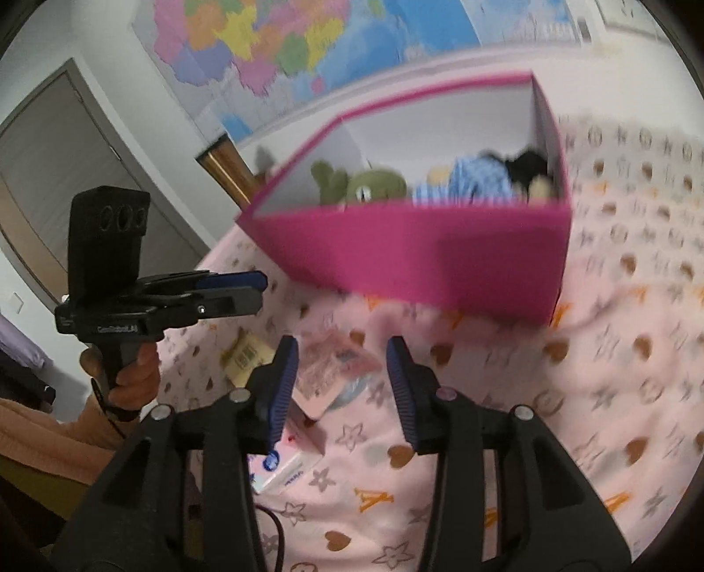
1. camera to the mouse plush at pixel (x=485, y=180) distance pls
About 15.0 cm.
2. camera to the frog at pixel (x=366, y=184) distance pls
About 26.3 cm.
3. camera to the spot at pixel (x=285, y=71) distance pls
About 37.3 cm.
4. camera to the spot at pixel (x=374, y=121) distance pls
About 34.2 cm.
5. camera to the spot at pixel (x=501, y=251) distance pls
About 12.1 cm.
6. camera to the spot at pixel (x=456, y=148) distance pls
About 31.3 cm.
